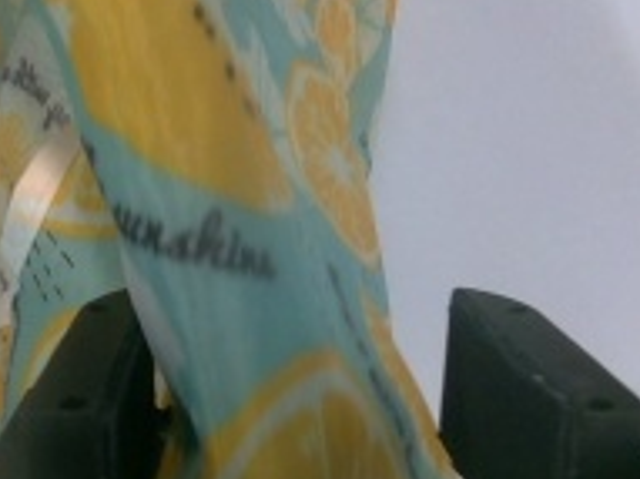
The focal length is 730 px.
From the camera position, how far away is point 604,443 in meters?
0.075

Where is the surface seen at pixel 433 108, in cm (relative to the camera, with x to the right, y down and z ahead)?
(5.0, -5.8, 34.0)

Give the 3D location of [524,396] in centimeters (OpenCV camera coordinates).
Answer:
(2.3, 1.8, 8.4)

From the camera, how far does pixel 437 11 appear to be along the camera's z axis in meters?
0.347

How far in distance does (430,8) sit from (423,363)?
0.526 feet

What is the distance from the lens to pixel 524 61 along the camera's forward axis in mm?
346

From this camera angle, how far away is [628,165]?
341 mm

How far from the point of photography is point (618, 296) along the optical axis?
1.089ft

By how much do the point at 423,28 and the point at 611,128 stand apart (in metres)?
0.094

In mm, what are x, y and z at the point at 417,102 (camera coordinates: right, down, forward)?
(42, -61, 340)

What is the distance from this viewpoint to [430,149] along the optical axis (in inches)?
13.28

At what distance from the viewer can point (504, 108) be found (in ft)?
1.122

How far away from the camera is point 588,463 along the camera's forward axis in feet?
0.245

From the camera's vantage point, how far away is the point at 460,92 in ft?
1.122

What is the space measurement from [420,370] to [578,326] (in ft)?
0.233

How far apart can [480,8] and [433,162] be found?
7.4 cm
